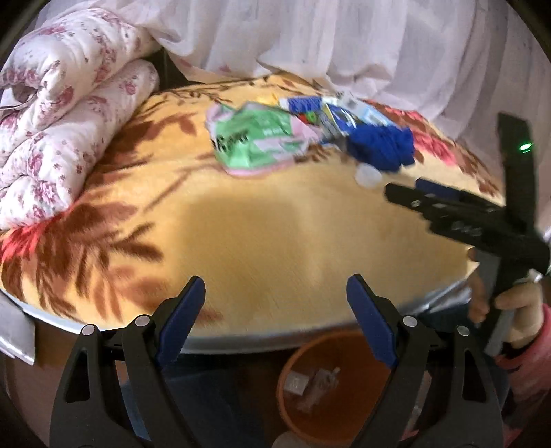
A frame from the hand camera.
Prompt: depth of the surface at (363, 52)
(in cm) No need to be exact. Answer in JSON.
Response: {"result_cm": 44}

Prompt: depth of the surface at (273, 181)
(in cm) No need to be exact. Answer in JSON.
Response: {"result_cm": 21}

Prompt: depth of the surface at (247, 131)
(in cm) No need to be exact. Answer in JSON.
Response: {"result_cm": 19}

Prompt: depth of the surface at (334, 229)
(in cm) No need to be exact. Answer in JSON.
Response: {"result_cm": 18}

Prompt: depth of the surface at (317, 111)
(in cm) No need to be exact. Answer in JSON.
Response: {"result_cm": 33}

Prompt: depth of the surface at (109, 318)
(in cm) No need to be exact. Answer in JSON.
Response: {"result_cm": 11}

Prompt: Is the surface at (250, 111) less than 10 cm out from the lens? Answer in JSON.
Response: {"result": false}

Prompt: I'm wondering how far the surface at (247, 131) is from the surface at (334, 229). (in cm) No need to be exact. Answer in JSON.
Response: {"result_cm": 12}

